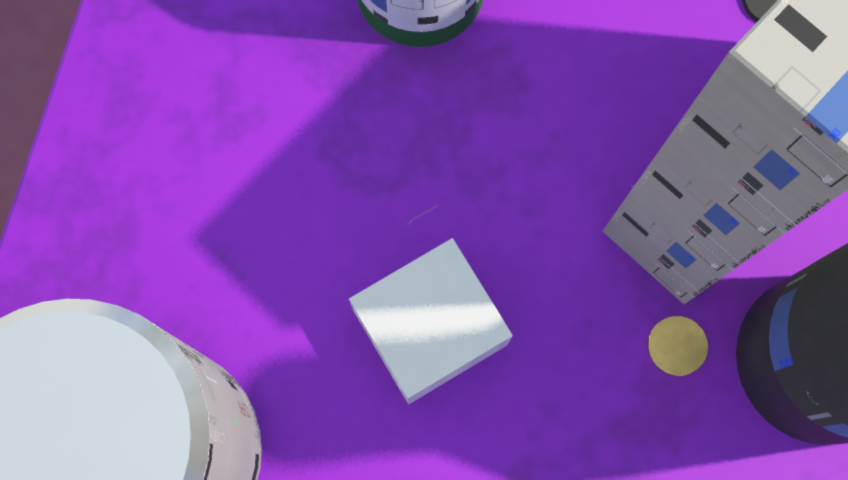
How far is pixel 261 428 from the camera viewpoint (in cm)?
40.4

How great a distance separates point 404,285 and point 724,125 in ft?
0.467

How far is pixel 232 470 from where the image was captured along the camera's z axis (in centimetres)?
34.0

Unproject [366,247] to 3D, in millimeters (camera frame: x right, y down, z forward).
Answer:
(-21, 3, 418)

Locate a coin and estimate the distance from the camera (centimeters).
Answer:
[677,345], 40.9 centimeters

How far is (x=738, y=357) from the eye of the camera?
1.336 feet

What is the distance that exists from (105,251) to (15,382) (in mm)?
124

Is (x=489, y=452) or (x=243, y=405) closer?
(x=243, y=405)

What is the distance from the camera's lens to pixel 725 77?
258mm

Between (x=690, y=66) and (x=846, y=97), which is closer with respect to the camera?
(x=846, y=97)

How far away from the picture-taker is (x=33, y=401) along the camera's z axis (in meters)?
0.297

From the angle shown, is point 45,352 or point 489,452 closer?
point 45,352

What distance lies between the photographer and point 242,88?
43.0 centimetres

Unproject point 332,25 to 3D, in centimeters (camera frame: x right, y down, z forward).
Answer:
(-3.4, -8.0, 43.6)

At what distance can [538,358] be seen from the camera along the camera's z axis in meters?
0.410

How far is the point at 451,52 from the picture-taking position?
1.422 feet

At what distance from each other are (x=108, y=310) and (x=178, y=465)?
0.045m

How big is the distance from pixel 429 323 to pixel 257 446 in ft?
0.231
